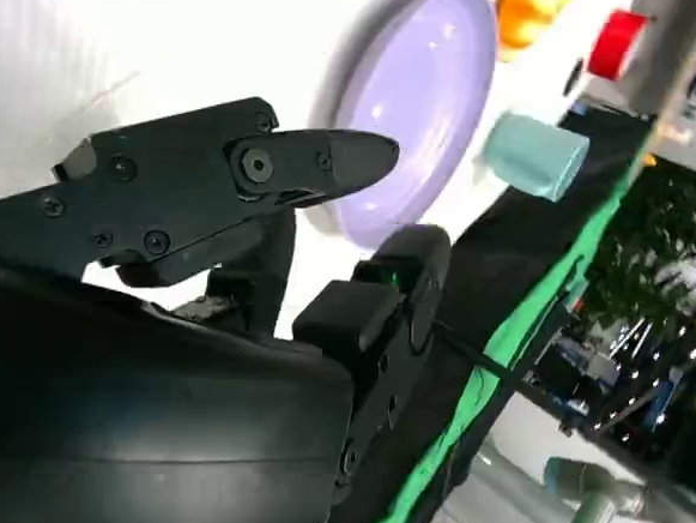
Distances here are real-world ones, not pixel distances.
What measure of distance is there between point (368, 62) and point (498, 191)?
472 millimetres

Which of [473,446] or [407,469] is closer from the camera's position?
[407,469]

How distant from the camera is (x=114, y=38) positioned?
173 millimetres

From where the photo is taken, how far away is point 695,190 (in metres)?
3.234

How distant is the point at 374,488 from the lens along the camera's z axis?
0.854 metres

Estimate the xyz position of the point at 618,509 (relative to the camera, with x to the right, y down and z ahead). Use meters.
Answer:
(0.791, 0.726, 1.328)

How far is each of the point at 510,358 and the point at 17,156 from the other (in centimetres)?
105.6

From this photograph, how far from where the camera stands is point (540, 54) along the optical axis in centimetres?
53.6

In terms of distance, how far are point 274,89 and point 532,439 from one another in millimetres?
1838

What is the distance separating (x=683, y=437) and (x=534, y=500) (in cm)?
428.9

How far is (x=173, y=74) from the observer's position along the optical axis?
198 millimetres

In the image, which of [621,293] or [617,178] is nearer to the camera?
[617,178]

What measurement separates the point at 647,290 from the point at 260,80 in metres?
4.078

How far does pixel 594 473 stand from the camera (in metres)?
1.340

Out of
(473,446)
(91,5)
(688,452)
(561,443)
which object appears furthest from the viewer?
(688,452)

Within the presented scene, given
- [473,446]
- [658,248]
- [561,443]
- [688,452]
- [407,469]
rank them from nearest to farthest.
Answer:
1. [407,469]
2. [473,446]
3. [561,443]
4. [658,248]
5. [688,452]

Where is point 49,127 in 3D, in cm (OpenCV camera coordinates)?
(-10.8, -4.8, 17.2)

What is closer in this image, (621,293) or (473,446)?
(473,446)

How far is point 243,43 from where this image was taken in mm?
217

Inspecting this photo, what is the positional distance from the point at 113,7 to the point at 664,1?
2188mm

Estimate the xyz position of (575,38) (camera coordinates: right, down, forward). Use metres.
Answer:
(0.300, -0.293, 0.608)

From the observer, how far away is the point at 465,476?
1.281m

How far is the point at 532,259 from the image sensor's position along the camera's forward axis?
0.959 m
